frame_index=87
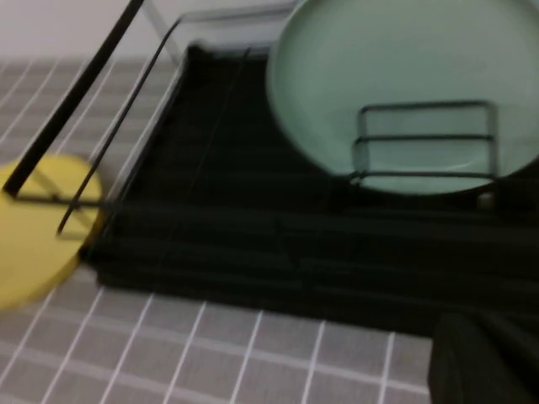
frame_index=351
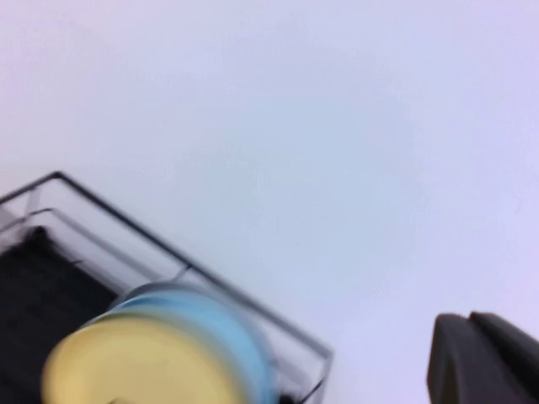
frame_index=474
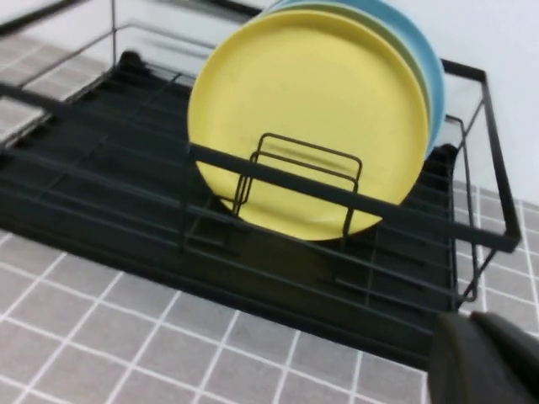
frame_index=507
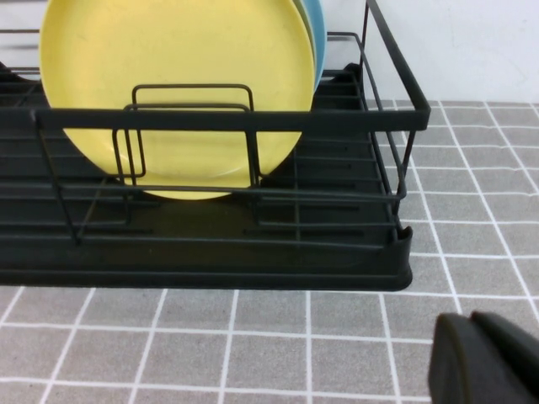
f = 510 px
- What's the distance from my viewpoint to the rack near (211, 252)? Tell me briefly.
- That's 35.1 cm.
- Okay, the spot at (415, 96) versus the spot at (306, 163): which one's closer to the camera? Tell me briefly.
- The spot at (415, 96) is the nearer one.
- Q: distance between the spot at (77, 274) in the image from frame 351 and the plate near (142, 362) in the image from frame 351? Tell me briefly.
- Looks like 24.1 cm.
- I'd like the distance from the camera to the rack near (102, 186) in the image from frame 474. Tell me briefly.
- Roughly 45.4 cm from the viewpoint.
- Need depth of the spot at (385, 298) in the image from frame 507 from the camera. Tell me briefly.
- Somewhere near 33.5 cm.
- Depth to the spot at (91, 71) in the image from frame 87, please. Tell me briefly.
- Roughly 39.8 cm.
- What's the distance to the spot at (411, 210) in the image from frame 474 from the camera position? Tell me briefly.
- Somewhere near 30.5 cm.
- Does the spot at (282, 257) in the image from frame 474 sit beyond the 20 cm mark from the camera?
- yes
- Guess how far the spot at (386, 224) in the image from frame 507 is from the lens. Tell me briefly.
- I'd estimate 35.0 cm.
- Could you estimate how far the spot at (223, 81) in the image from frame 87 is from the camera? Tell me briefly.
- I'd estimate 53.2 cm.
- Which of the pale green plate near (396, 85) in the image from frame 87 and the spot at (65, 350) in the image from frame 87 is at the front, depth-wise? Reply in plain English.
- The pale green plate near (396, 85) in the image from frame 87, by the look of it.
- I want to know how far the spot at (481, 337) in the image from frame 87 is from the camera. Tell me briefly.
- The depth is 10.0 cm.
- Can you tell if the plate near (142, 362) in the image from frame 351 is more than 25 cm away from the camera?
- yes
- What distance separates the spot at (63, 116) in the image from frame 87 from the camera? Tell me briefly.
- Close to 37.0 cm.
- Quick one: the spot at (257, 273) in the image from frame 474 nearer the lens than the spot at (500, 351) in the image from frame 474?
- no
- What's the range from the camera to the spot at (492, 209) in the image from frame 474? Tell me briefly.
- Around 55.4 cm.
